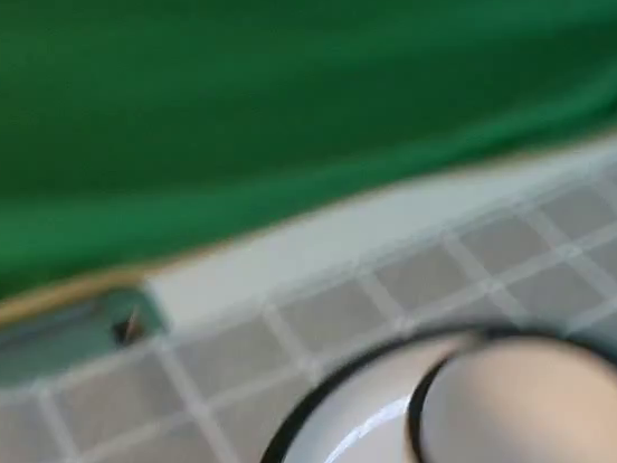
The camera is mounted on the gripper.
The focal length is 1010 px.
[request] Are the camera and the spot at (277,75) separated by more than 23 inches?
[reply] no
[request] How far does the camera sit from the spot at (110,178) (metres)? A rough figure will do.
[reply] 0.44
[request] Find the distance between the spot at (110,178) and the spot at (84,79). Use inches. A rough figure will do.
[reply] 2
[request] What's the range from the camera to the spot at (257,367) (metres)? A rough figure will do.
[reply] 0.42
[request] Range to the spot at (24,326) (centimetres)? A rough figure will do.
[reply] 43
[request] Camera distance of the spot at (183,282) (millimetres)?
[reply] 454
